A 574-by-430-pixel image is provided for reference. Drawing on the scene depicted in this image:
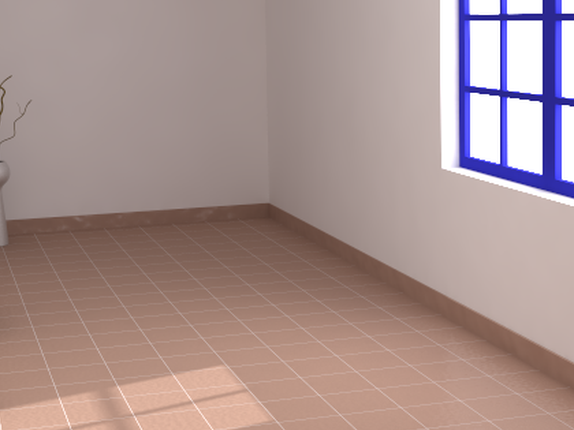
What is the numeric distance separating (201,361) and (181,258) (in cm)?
216

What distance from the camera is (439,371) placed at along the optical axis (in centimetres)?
498

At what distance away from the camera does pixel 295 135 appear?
7.98 meters

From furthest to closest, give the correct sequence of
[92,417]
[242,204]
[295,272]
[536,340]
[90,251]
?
[242,204] > [90,251] > [295,272] > [536,340] > [92,417]

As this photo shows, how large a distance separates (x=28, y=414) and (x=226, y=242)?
334 centimetres

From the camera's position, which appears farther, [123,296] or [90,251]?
[90,251]

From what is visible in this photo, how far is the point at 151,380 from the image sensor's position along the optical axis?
4.94m

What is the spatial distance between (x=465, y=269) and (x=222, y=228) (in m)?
2.95

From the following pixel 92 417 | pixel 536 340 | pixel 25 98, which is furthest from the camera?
pixel 25 98

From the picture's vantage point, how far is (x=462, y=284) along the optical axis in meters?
5.66

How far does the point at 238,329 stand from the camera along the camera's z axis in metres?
5.68

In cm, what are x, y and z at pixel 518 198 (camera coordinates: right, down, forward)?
(96, -7, 506)

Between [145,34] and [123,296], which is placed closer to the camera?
[123,296]

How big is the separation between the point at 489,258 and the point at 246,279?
1.77m

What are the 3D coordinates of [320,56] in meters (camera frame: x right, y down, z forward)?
(0.21, -0.97, 7.39)

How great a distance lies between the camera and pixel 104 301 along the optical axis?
629 cm

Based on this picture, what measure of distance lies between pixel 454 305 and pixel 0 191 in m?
3.38

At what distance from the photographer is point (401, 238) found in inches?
250

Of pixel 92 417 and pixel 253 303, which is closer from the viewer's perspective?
pixel 92 417

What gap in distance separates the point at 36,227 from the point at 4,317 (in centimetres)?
231

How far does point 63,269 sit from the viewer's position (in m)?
7.06

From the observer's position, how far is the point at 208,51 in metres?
8.41

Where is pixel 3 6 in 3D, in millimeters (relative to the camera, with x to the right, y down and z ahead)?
(-1882, -1386, 7953)
